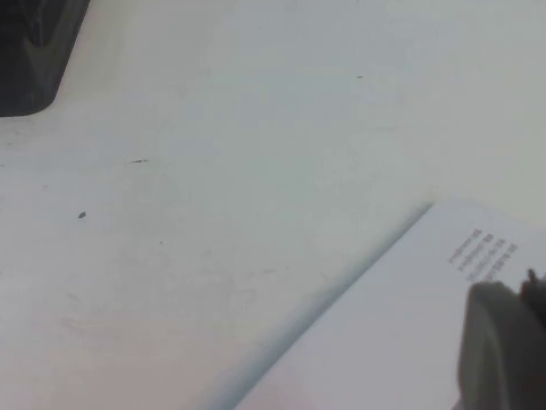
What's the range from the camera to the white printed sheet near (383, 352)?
10.4 in
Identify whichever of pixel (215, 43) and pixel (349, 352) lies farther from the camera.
pixel (215, 43)
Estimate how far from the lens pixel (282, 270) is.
12.0 in
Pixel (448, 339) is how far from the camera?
10.6 in
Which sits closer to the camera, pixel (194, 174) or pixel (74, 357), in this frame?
pixel (74, 357)
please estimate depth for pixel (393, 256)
12.1 in
